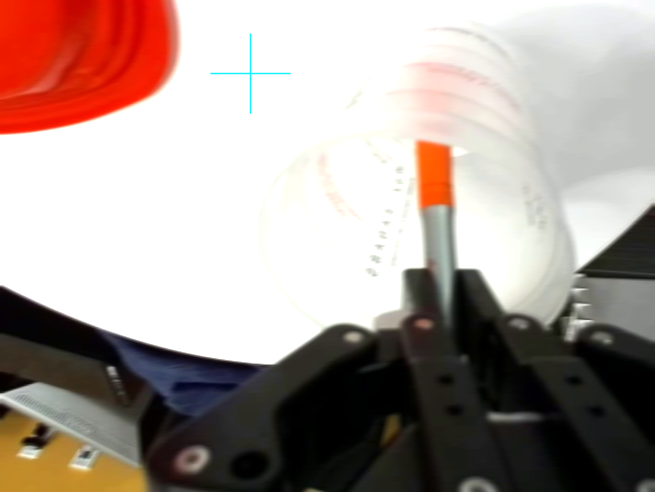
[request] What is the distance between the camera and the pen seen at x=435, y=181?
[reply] roughly 15.4 centimetres
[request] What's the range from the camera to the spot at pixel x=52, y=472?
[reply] roughly 156.4 centimetres
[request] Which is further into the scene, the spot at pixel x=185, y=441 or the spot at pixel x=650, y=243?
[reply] the spot at pixel x=650, y=243
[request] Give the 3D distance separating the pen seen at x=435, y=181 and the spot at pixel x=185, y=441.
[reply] roughly 10.3 centimetres
